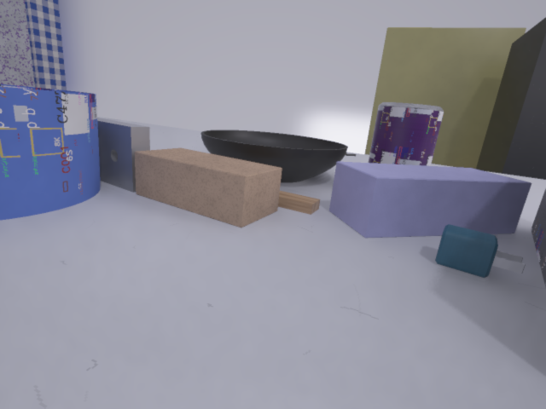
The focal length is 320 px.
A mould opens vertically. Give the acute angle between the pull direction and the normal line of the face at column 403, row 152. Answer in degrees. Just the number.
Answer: 90
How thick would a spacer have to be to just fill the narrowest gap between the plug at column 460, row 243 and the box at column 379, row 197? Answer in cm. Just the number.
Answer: 3.2
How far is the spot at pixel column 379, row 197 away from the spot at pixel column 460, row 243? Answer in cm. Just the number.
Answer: 6.2
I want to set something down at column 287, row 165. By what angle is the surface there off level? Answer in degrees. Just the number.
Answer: 50
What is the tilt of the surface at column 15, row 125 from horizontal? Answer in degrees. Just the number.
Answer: 89
